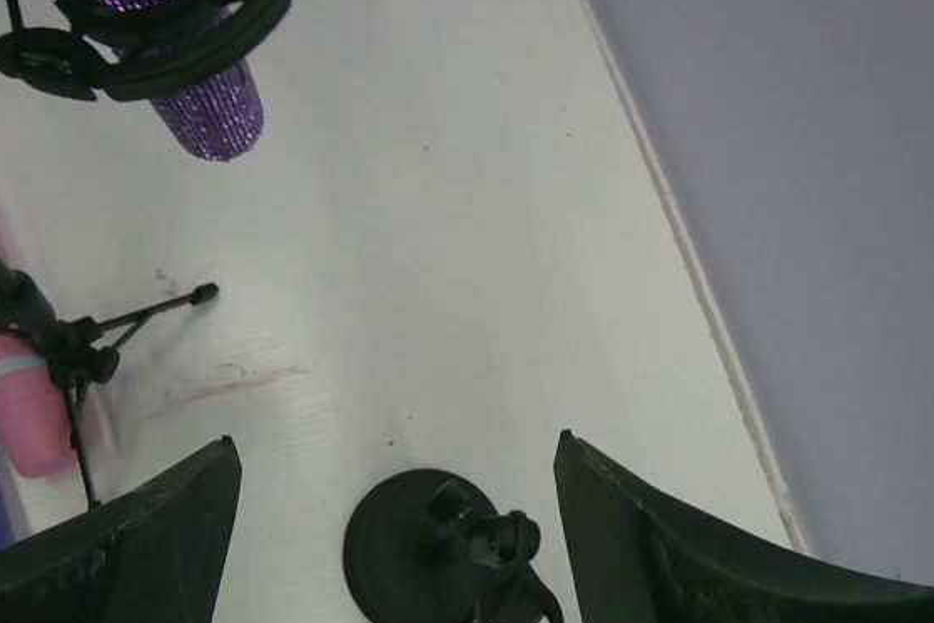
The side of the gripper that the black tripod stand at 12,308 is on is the left.
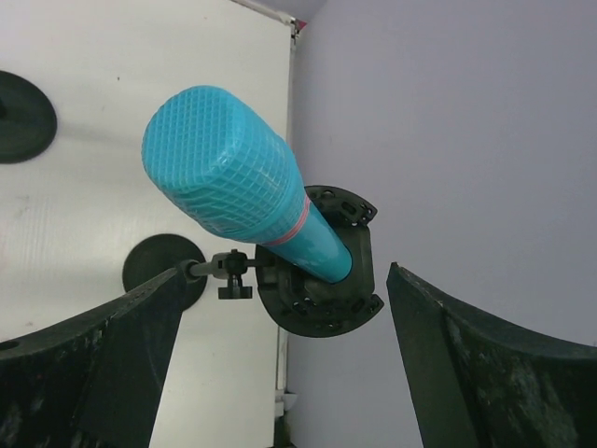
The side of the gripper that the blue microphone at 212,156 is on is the left.
